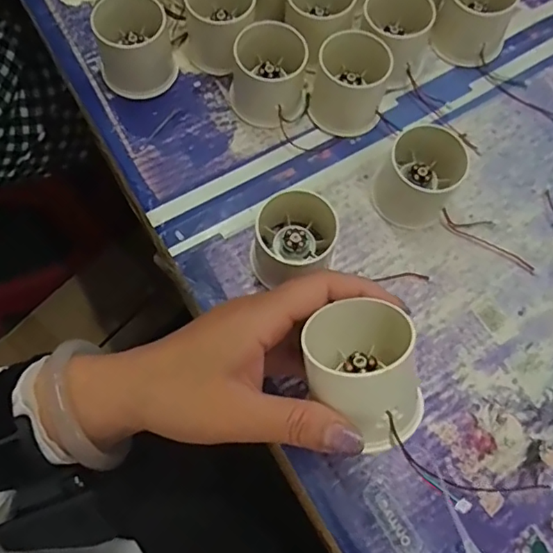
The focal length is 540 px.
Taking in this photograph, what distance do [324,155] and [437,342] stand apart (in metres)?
0.156

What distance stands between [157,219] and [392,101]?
20.3cm

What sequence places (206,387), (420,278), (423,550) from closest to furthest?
(206,387) → (423,550) → (420,278)

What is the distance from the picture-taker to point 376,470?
0.329m

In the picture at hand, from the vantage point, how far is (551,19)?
44.1 cm

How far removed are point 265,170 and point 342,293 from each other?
0.164 meters

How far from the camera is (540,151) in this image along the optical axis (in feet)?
1.334

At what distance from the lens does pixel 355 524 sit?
320 mm

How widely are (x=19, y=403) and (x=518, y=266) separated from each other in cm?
32.4

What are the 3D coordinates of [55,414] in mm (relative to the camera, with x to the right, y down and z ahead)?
(-110, 68, 267)

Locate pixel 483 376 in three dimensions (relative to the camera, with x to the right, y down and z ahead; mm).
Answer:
(134, 65, 351)

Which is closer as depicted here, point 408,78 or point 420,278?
point 420,278

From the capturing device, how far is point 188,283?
0.363 meters

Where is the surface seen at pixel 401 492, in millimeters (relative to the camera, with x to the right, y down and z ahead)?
(76, 131, 326)

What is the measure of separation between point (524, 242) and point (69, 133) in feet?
1.617

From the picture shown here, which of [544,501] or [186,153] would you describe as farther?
[186,153]

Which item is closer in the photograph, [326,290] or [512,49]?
[326,290]

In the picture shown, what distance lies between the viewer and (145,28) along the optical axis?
0.409 m

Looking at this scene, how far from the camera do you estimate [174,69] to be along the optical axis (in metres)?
0.414

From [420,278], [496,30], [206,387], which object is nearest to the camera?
[206,387]

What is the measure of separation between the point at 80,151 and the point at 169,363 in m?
0.475

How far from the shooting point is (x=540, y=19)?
1.446ft

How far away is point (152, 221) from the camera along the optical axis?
1.238 ft
